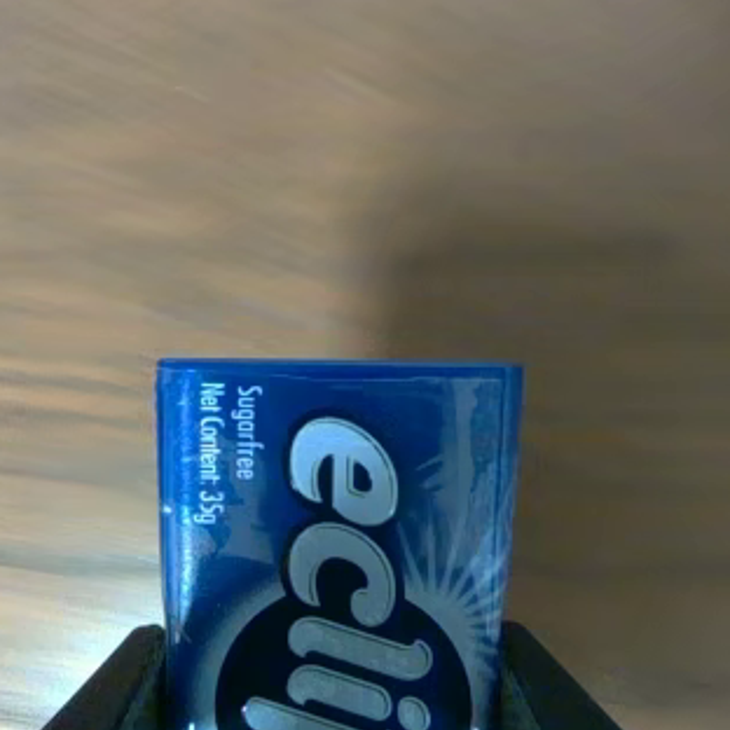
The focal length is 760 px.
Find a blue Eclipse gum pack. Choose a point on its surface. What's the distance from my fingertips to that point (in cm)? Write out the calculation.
Where the fingertips would meet: at (316, 689), depth ≈ 9.5 cm
Blue Eclipse gum pack: at (338, 462), depth ≈ 7.6 cm
Ahead = object depth − fingertip depth = 7.6 − 9.5 = -1.9 cm
Right of the fingertips ≈ 0.2 cm
Down from the fingertips ≈ -3.0 cm
Distance = √(ahead² + right² + down²) = √((-1.9)² + 0.2² + (-3.0)²) = 3.6 cm
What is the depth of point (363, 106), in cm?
13.2
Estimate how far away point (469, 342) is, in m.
0.126
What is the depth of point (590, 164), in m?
0.123
